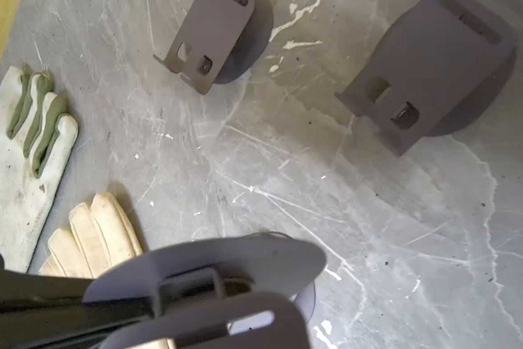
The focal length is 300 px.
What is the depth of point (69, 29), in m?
0.359
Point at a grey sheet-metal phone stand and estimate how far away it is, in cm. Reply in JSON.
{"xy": [434, 75], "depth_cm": 19.0}
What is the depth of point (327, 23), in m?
0.235
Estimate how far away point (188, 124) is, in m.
0.288
